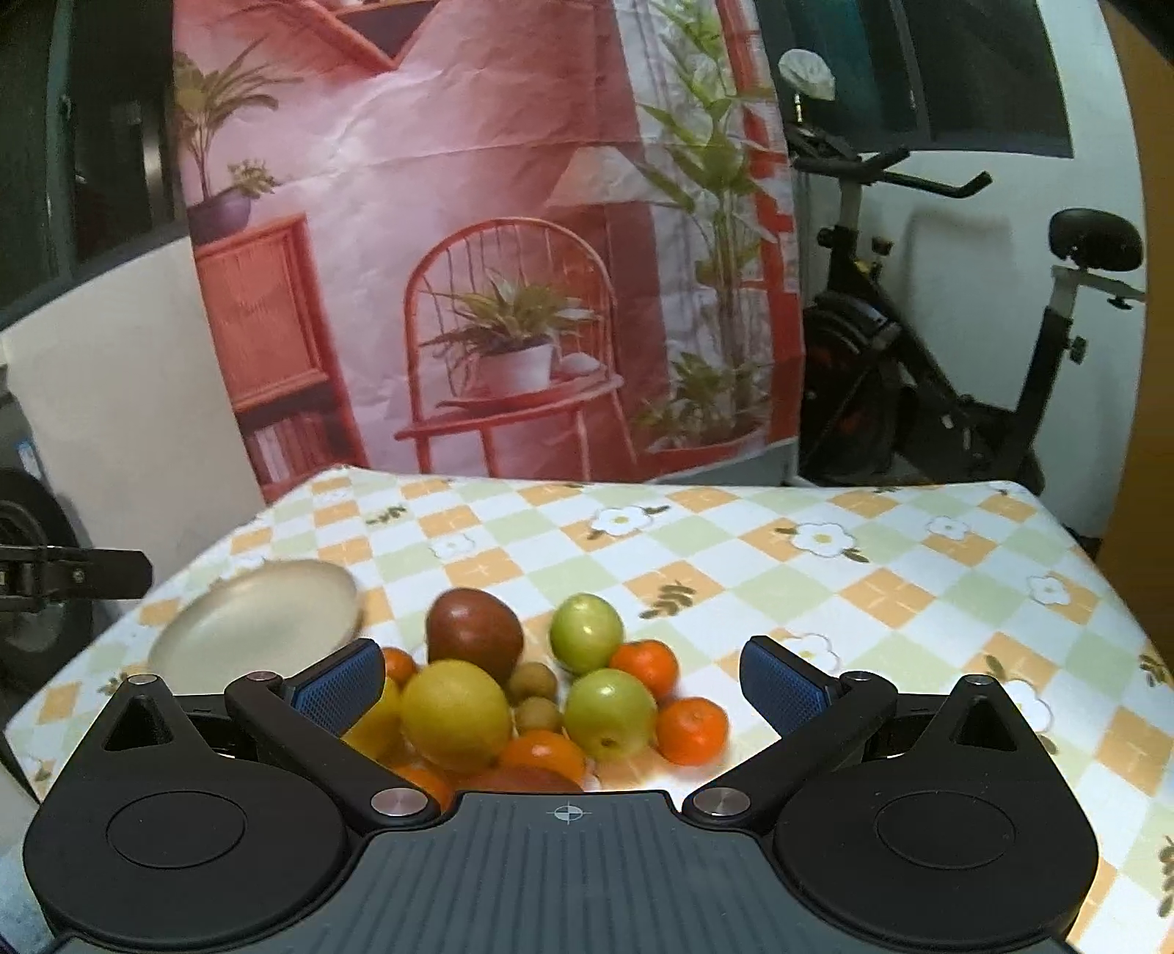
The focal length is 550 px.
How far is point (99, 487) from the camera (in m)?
0.994
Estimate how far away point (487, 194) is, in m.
0.856
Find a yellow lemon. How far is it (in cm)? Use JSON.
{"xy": [456, 712], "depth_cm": 25.6}
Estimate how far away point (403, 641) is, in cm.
38.4
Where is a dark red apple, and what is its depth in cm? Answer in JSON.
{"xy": [473, 630], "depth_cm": 30.5}
